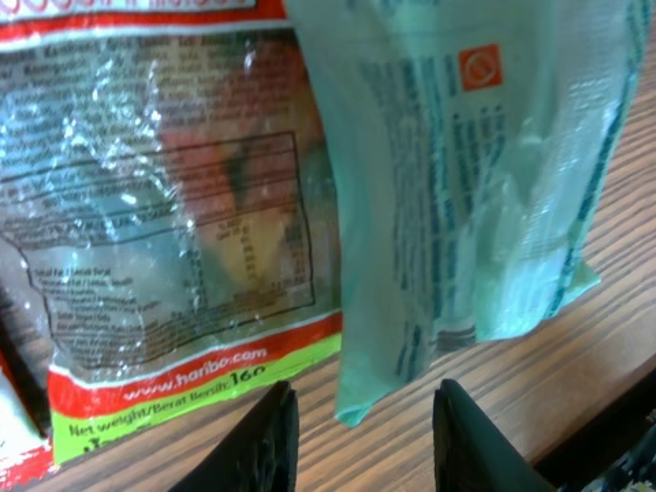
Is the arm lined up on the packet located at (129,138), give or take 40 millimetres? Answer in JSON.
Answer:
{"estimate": false}
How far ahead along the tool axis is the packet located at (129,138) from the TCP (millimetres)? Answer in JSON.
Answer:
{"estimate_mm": 9}
